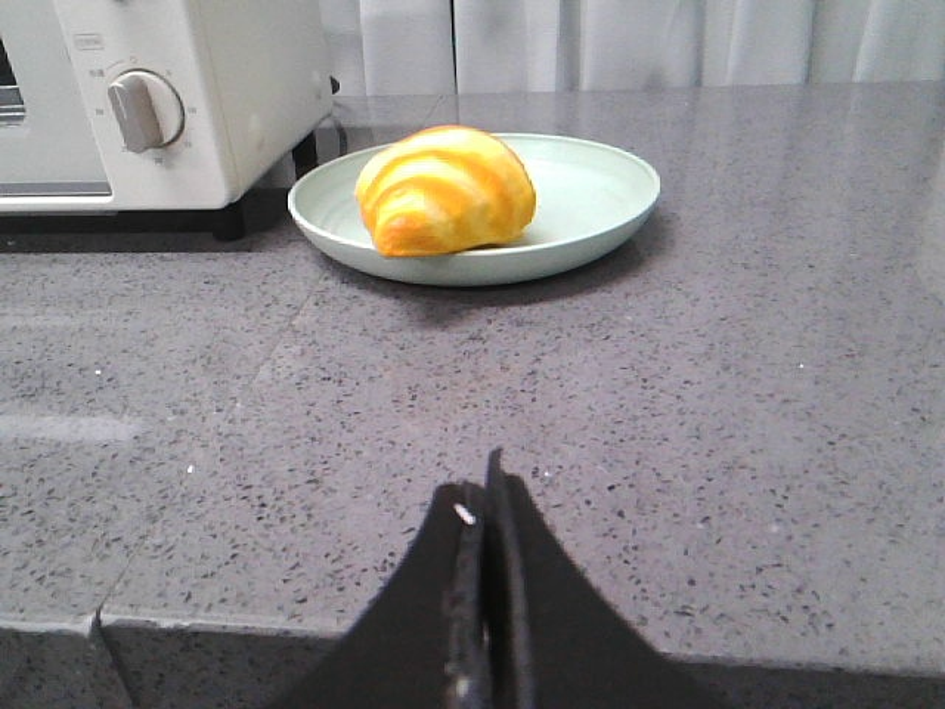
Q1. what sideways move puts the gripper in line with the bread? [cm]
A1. 1.3 cm left

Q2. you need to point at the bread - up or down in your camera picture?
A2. up

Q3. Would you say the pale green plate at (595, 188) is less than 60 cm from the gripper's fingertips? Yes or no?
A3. yes

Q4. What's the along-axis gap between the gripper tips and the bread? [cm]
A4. ~20.3 cm

